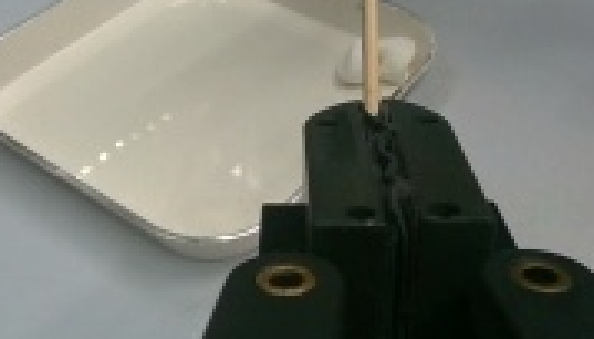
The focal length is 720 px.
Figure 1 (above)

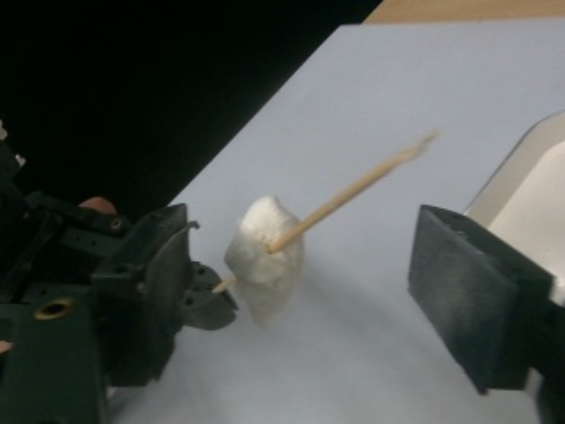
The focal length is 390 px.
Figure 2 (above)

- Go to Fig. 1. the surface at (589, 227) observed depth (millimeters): 247
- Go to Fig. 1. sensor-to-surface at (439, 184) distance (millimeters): 85
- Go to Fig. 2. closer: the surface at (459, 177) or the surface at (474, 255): surface at (474, 255)
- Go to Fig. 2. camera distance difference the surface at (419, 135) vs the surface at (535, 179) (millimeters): 79
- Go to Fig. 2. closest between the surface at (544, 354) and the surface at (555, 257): surface at (544, 354)
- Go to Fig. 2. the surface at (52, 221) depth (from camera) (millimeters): 200
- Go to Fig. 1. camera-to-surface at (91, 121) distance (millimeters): 285
